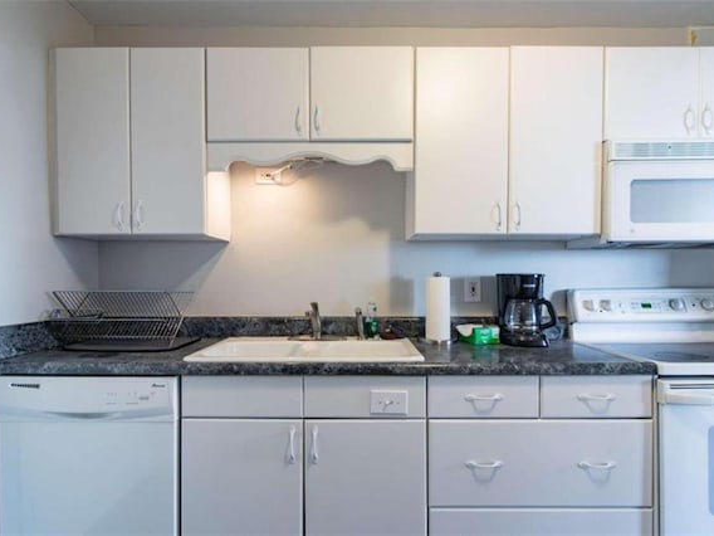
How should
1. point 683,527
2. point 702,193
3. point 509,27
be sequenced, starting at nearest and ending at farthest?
point 683,527 → point 702,193 → point 509,27

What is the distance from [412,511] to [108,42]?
7.88 feet

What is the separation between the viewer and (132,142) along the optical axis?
1.67m

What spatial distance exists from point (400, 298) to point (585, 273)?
0.90 meters

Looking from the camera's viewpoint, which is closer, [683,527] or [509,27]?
[683,527]

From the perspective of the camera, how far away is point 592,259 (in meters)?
2.04

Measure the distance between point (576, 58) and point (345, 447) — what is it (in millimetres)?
1747

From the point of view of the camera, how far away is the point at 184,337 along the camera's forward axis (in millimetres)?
1926

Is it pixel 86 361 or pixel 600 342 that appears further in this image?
pixel 600 342

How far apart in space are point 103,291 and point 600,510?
2.19 m

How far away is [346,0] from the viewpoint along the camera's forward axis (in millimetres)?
1796

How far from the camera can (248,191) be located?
2.01 meters

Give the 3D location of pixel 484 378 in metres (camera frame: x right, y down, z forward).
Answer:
(0.44, 0.38, 1.45)

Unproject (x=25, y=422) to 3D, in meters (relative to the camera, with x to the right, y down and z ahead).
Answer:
(-1.13, 0.53, 1.40)

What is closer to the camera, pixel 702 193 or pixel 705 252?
pixel 702 193

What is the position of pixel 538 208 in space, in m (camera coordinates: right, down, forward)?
(0.74, -0.24, 1.71)

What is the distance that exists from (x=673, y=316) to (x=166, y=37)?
2709 mm

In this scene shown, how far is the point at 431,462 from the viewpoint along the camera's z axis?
4.72ft

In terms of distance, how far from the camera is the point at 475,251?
204cm

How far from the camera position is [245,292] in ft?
6.63

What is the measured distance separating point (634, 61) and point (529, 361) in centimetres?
129

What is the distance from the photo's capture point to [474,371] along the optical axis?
1436mm

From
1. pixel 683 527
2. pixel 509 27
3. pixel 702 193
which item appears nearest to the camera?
pixel 683 527
